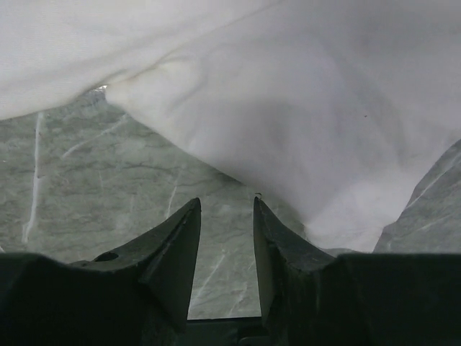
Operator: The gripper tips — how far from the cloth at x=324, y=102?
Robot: 7.5 cm
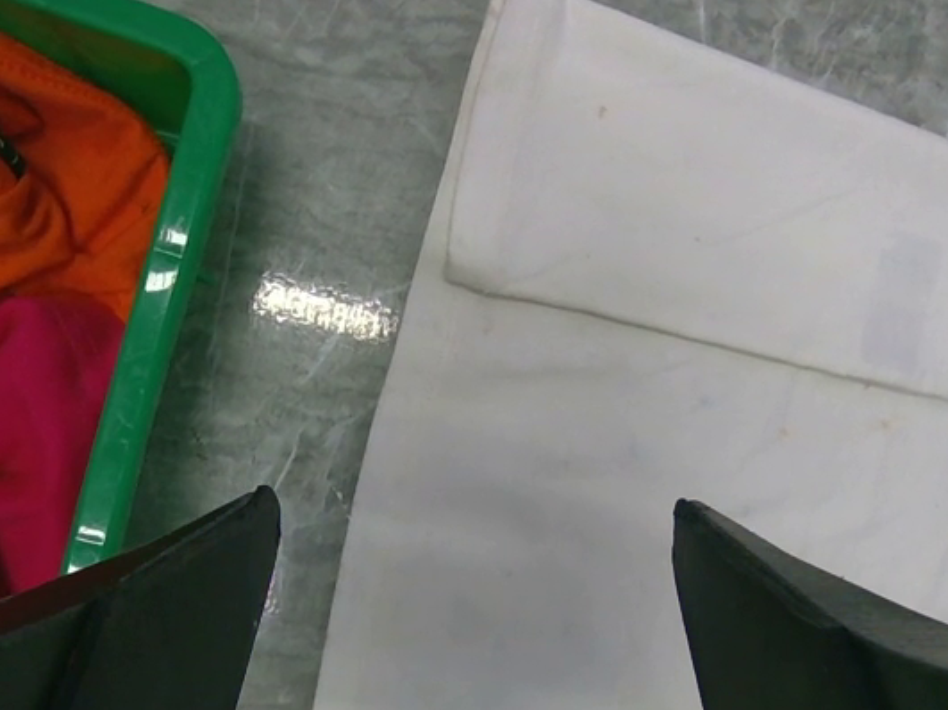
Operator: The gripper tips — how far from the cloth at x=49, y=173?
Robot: 18.5 cm
